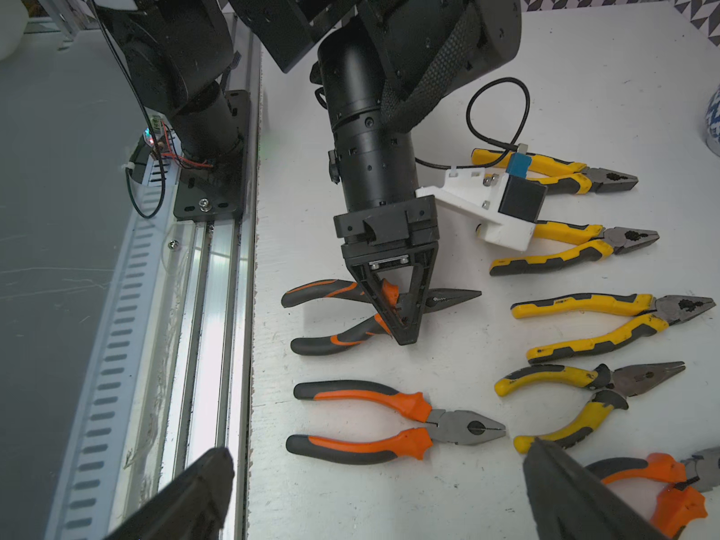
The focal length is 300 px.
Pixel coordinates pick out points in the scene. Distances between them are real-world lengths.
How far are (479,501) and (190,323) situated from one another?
268 millimetres

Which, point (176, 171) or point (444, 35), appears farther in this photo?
point (176, 171)

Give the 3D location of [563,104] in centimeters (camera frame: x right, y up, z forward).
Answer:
(27.7, 21.0, 41.8)

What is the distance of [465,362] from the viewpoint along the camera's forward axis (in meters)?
0.253

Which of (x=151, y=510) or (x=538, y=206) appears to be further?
(x=538, y=206)

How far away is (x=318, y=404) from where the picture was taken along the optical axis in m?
0.239

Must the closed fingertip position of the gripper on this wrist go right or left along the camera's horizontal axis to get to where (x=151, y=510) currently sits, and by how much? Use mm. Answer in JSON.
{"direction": "left", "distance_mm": 47}

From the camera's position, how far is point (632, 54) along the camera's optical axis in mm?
481

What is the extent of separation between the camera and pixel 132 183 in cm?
34.6

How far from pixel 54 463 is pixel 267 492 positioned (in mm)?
159

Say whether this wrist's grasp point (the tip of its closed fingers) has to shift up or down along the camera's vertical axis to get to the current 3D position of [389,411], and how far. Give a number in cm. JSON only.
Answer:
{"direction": "down", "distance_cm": 5.1}

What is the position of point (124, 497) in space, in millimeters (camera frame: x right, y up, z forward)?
(-167, -151, 207)

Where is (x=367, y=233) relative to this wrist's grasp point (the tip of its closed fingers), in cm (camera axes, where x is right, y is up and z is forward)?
(0.5, 7.6, 10.2)

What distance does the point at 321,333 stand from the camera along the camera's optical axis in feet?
0.875

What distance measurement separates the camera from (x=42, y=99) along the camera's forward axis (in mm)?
416

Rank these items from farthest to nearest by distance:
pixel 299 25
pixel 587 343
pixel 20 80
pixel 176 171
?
pixel 20 80 > pixel 176 171 > pixel 587 343 > pixel 299 25

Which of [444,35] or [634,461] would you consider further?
[634,461]

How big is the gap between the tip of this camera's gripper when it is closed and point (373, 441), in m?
0.143

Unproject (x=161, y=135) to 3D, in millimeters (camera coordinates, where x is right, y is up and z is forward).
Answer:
(-224, 141, 347)

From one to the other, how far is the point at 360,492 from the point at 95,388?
0.735ft

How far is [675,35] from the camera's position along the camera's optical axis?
1.669 ft

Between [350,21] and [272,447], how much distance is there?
0.916 feet

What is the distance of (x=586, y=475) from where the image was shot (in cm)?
6.9

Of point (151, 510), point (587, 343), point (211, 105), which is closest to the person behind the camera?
point (151, 510)

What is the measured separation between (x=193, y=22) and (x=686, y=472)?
48.4cm

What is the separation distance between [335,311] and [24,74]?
1.856 ft

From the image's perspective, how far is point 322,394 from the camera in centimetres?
23.2
